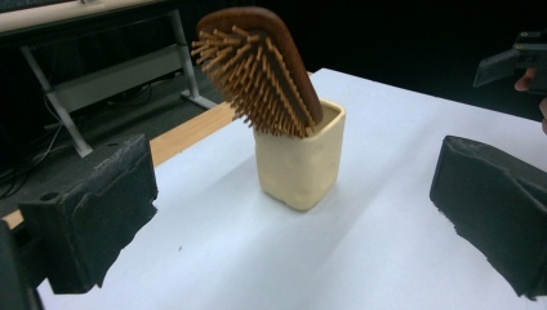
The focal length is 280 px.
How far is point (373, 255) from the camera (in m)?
0.290
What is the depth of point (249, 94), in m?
0.226
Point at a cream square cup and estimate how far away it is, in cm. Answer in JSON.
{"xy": [297, 162], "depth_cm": 28.5}
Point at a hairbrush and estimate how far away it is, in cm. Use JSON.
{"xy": [249, 61], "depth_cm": 19.7}
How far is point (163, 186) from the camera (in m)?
0.388
